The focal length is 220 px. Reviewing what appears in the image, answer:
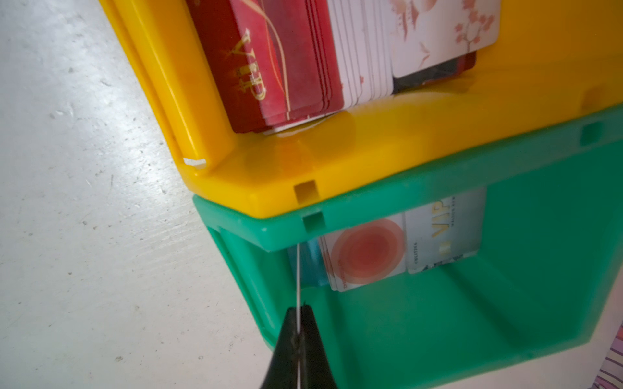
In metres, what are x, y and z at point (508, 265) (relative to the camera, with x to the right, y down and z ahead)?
(0.131, 0.042, 0.136)

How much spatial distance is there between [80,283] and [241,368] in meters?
0.16

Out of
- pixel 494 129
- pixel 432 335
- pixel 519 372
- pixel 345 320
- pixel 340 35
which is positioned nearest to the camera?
pixel 494 129

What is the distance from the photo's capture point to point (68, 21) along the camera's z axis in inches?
4.20

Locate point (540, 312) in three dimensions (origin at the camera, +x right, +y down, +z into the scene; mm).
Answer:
(133, 61, 120)

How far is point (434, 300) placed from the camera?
0.14 meters

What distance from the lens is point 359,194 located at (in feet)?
0.22

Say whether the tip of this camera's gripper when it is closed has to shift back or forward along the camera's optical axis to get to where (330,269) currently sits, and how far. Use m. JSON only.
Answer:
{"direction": "forward", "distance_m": 0.065}

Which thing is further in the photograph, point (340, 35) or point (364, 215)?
point (340, 35)

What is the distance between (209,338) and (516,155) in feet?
0.79

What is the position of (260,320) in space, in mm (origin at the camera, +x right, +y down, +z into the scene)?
(-26, 80, 148)

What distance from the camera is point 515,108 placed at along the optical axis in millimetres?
65

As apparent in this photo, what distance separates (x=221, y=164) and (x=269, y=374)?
7.7cm

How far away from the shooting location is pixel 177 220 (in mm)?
152

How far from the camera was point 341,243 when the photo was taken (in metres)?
0.15

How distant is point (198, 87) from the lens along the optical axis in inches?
3.78

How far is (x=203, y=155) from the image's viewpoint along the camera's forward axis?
93 mm

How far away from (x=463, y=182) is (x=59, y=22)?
7.46 inches

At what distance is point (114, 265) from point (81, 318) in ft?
0.21

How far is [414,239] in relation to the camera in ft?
0.49

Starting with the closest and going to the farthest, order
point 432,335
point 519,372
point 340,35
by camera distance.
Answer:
point 340,35 → point 432,335 → point 519,372

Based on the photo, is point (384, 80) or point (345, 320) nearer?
point (384, 80)

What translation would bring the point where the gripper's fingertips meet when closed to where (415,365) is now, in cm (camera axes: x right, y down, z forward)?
(6.5, 3.8, 2.5)

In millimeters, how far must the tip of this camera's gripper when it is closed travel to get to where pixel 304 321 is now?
15

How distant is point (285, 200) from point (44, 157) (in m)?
0.16

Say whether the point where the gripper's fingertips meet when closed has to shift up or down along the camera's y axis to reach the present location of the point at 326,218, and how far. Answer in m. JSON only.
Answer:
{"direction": "up", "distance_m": 0.043}

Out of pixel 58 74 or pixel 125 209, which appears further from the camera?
pixel 125 209
